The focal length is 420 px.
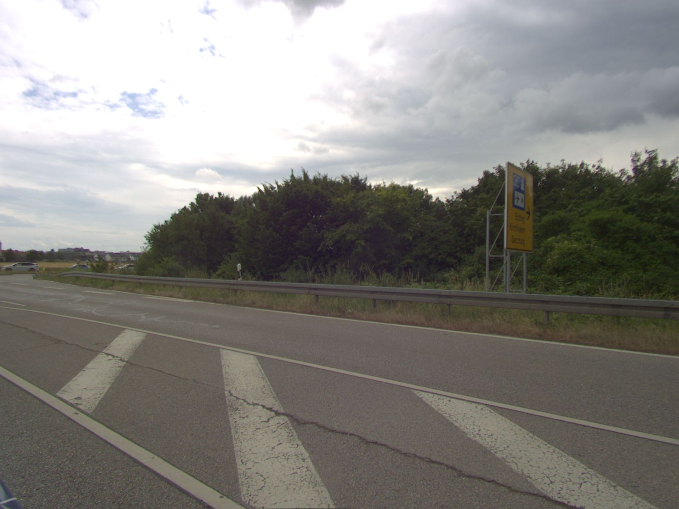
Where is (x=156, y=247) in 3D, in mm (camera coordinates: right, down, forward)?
(-13584, -504, 30479)

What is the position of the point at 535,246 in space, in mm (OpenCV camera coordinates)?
(5063, -201, 11403)

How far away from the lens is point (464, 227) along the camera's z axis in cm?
2109

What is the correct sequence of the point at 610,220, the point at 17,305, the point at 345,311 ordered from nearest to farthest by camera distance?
1. the point at 345,311
2. the point at 17,305
3. the point at 610,220

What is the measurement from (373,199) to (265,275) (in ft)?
22.0

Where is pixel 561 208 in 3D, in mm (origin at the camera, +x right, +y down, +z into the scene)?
(10221, -2091, 20375)

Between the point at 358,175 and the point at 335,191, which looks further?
the point at 358,175

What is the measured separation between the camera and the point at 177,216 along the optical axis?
35743 mm

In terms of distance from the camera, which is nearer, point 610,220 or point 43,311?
point 43,311

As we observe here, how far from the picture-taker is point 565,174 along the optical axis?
855 inches

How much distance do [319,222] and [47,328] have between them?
49.5 ft

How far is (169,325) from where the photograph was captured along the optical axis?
9.33m

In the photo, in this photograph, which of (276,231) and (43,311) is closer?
(43,311)

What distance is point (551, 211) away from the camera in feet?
61.0

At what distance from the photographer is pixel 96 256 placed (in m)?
31.9

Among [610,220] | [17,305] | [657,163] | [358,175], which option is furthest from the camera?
[358,175]

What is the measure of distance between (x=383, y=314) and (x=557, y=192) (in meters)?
14.1

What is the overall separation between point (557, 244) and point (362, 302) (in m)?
9.56

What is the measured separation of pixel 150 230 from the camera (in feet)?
98.8

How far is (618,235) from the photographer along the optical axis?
16569 millimetres

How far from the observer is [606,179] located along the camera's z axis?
20108mm

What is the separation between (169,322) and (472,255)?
45.4ft

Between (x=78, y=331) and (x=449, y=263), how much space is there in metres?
15.3
